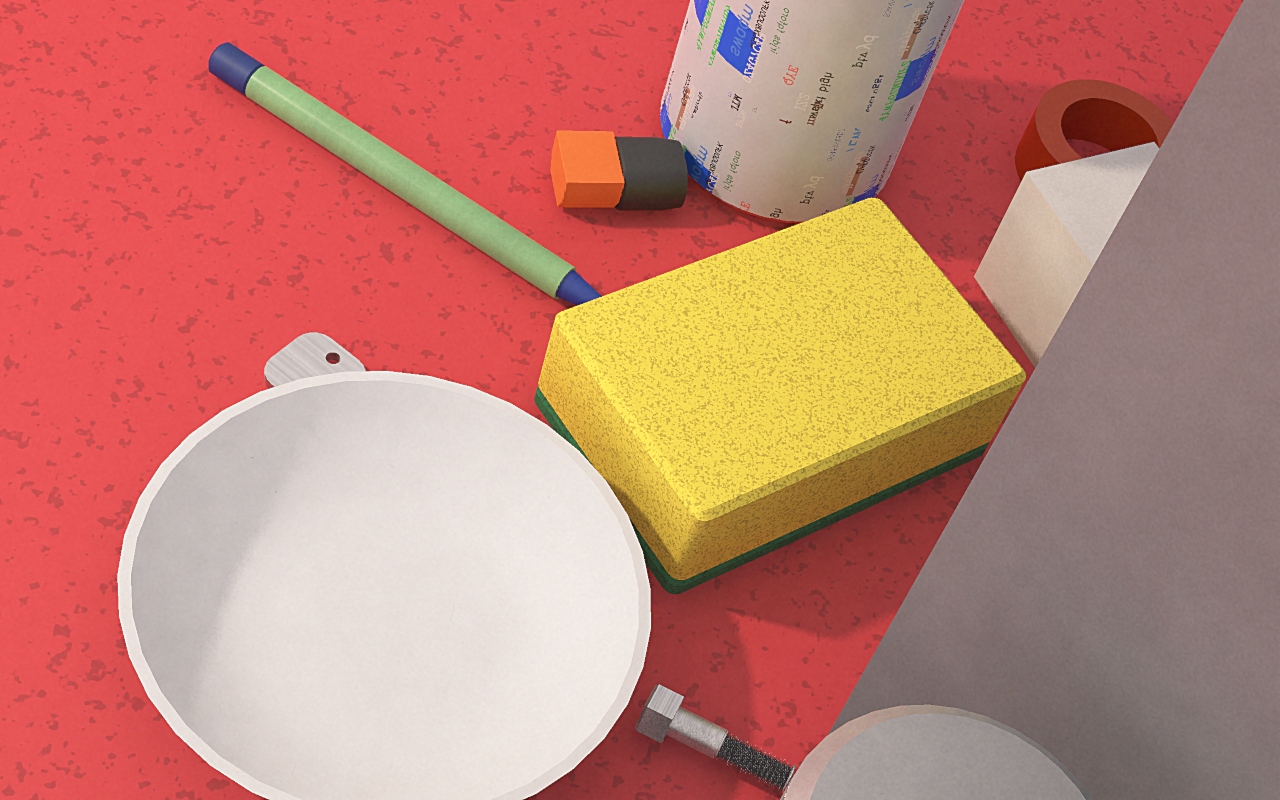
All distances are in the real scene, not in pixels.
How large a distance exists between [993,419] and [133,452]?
0.752 ft

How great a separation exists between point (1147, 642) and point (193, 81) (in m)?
0.35

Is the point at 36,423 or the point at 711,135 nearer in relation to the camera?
the point at 36,423

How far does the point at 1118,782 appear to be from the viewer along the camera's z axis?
0.42 m

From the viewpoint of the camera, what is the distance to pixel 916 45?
0.58m

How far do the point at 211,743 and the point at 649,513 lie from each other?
0.13 metres

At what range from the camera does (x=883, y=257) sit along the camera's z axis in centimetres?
57.8

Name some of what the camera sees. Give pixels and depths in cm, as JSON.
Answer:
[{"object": "sponge", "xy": [775, 389], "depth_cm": 54.2}, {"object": "bowl", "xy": [384, 593], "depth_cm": 52.2}]

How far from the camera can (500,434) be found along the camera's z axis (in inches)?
21.12

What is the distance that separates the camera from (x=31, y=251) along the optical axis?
0.57 m

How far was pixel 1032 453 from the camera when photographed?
15.80 inches

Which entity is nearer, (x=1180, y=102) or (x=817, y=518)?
(x=817, y=518)

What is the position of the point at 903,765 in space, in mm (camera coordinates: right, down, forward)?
(48, 67, 385)

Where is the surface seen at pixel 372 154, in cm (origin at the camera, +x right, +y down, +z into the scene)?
(-7.7, -7.0, 60.1)

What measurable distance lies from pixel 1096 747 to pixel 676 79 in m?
0.27

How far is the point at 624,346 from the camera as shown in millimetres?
541

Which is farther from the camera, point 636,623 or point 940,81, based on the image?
point 940,81

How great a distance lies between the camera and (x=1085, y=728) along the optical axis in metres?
0.42
